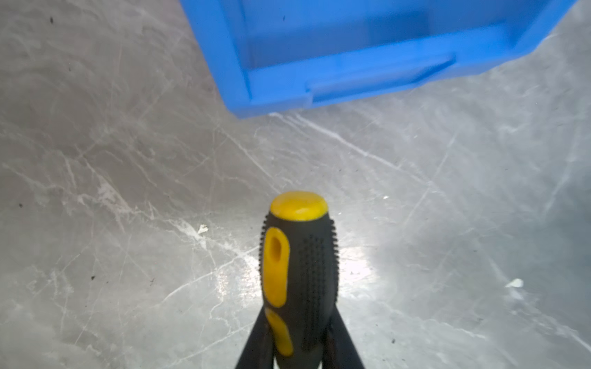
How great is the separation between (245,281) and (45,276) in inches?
5.57

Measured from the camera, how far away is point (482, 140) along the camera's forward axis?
0.562 feet

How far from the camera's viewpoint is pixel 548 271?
0.183 meters

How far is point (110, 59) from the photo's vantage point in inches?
6.26

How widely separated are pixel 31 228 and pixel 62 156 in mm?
53

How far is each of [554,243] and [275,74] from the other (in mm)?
246

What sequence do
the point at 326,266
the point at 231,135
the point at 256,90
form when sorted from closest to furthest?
the point at 326,266
the point at 256,90
the point at 231,135

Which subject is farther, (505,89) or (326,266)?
(505,89)

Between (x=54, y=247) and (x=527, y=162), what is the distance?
0.354 meters

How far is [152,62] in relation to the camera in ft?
0.524

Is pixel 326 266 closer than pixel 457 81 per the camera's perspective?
Yes

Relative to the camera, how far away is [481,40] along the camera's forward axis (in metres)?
0.109

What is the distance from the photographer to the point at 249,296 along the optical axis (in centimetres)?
17.8

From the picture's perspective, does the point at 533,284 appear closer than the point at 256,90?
No

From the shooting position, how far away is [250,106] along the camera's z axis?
111mm

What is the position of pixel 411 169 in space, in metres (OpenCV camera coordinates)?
(0.087, -0.010, 0.172)

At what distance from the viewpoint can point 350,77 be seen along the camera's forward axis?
11.1cm

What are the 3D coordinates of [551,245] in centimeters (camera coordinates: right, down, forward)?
(20.5, 4.5, 18.1)

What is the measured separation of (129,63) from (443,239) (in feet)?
0.838

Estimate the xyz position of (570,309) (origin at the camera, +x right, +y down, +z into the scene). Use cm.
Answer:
(22.7, 9.6, 18.7)

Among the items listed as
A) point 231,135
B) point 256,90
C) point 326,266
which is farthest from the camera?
point 231,135

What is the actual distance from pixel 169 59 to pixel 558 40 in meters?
0.280

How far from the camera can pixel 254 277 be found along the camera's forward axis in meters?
0.177
